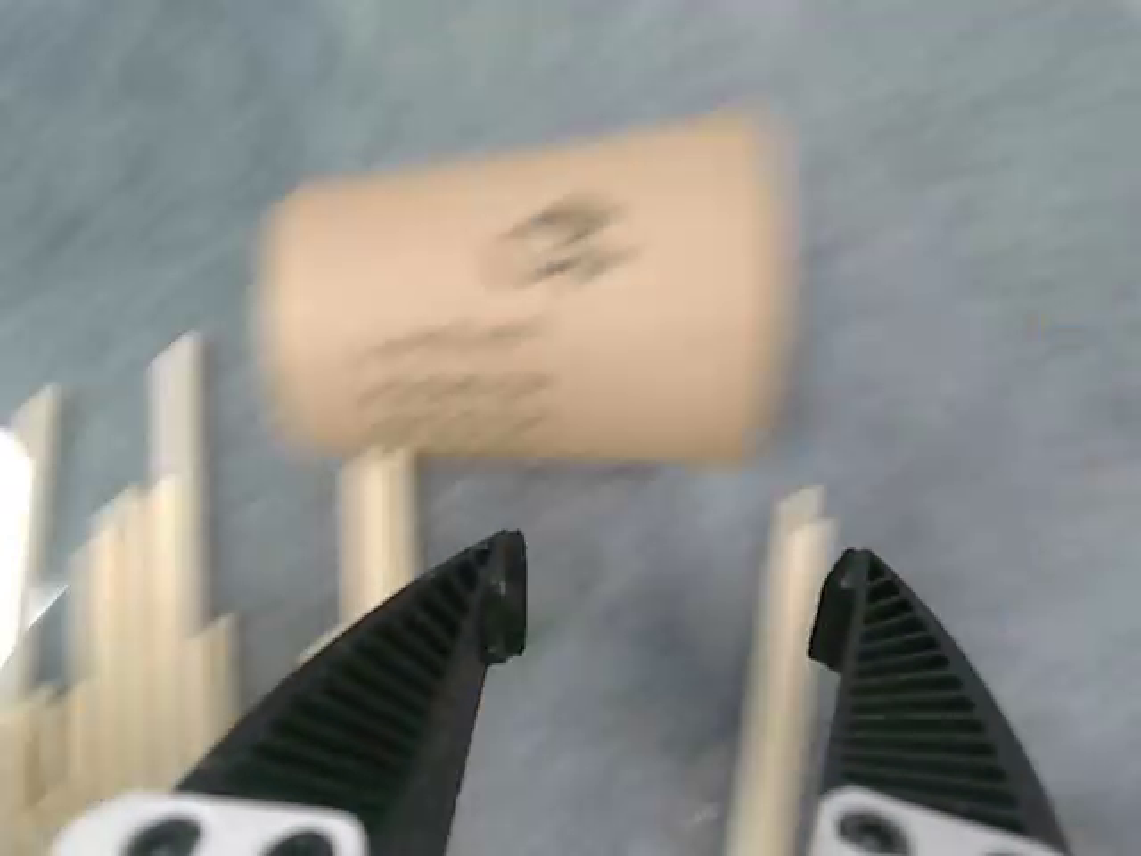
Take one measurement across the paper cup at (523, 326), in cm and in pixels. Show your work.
Real span: about 5.8 cm
Edges: (521, 456), (528, 153)
Apparent span = sqrt((528 - 521)^2 + (456 - 153)^2) = 303 px
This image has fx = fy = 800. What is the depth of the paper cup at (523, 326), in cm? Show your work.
Distance from the camera = focal length * real span / apparent span = 800 * 5.8 / 303 = 15.3 cm
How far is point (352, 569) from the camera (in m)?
0.19
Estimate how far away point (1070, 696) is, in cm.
21.6
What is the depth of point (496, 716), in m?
0.19
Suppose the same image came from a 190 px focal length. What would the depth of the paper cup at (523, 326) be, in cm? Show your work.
Distance from the camera = focal length * real span / apparent span = 190 * 5.8 / 303 = 3.6 cm
